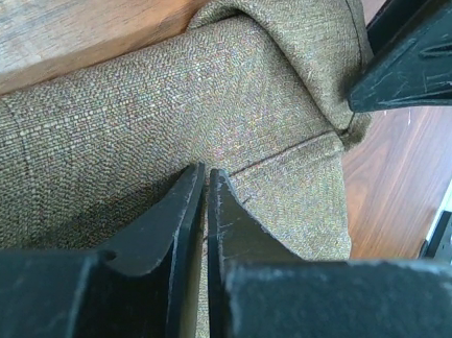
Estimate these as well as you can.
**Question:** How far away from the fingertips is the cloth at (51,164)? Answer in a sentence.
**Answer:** The gap between the jaw tips and the cloth at (51,164) is about 5.7 cm.

